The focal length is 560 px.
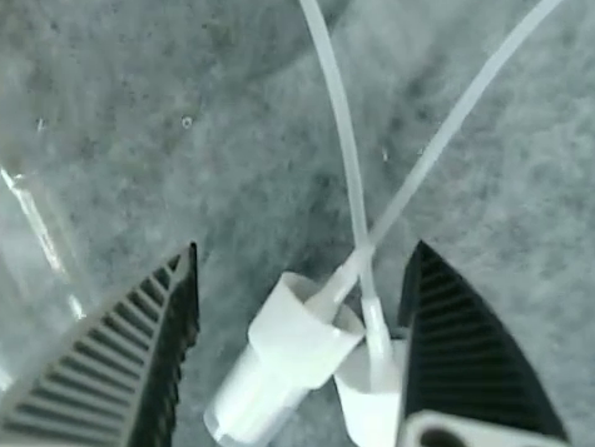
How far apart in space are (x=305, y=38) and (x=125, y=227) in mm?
71

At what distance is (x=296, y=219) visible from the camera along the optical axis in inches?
6.03

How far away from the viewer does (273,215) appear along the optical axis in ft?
0.503

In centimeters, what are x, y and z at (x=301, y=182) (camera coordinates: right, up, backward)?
(0.1, 1.1, -15.2)

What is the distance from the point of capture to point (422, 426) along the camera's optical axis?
8.0 cm

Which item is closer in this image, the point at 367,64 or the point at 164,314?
the point at 164,314

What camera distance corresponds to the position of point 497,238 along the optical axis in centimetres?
15.3

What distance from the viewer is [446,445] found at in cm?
7.9

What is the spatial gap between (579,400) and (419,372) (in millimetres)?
89

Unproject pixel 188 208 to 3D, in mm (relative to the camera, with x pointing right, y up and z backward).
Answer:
(-30, 4, -154)

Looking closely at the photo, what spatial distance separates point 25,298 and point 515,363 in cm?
12.7

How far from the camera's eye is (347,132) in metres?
0.150

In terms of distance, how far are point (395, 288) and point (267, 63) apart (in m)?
0.069

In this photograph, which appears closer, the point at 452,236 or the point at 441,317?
the point at 441,317

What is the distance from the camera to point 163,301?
112 mm

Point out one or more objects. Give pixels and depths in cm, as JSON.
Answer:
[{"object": "desk", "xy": [112, 82], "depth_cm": 15.1}]

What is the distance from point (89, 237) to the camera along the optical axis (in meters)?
0.155
